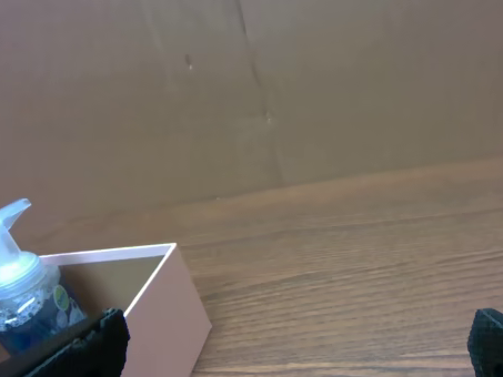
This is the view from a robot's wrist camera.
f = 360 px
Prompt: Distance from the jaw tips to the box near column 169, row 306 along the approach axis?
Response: 16.0cm

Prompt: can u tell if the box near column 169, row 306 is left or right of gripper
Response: left

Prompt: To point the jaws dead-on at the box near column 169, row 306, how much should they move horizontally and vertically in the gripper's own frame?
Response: left: 10.3cm, down: 13.3cm

